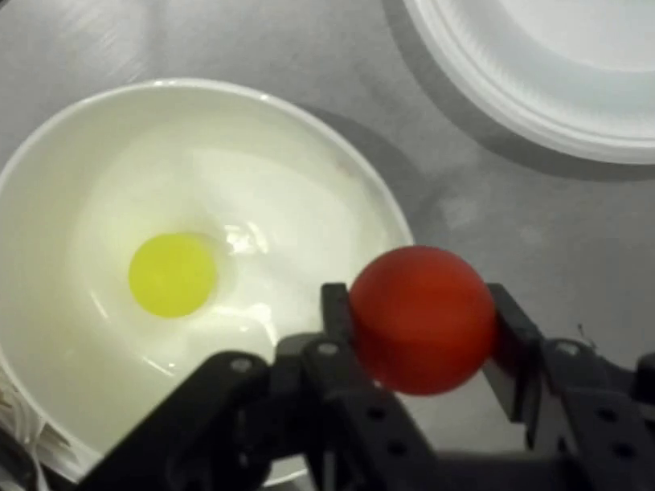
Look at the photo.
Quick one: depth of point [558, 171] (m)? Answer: 0.284 m
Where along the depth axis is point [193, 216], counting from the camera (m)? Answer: 0.281 m
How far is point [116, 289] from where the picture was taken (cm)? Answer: 28.5 cm
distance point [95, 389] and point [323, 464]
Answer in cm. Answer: 19.0 cm
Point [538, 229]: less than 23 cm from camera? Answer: no
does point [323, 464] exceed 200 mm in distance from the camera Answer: no
